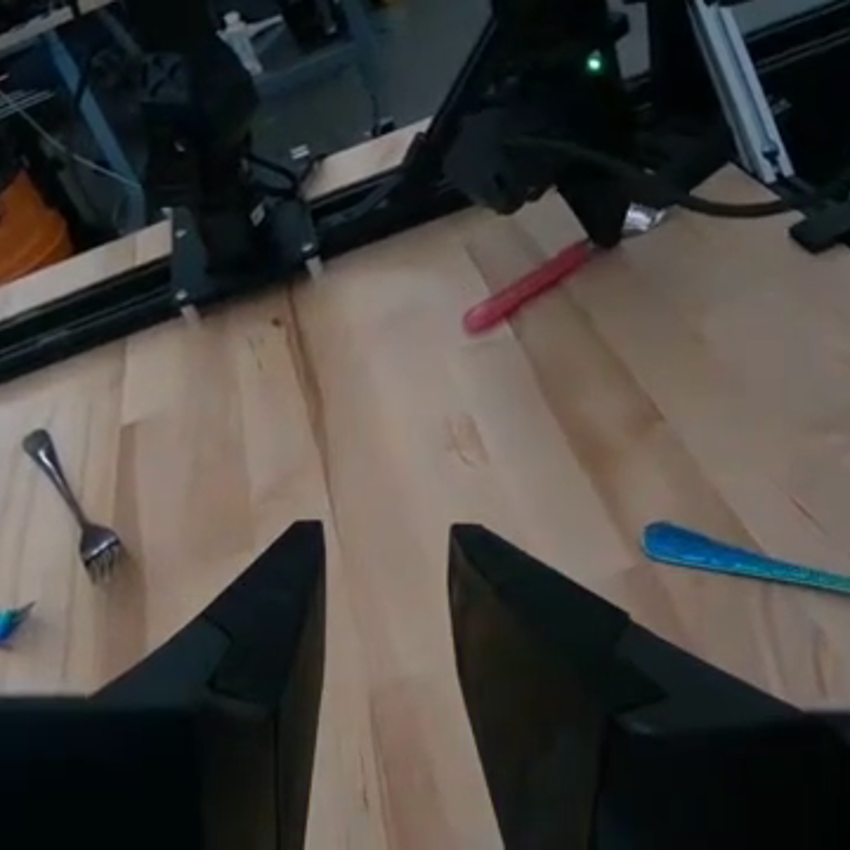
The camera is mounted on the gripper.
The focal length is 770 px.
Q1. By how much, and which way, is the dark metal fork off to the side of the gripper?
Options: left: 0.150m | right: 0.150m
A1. left: 0.150m

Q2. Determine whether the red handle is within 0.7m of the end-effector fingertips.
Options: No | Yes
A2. Yes

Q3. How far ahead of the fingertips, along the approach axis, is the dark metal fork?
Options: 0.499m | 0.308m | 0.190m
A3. 0.308m

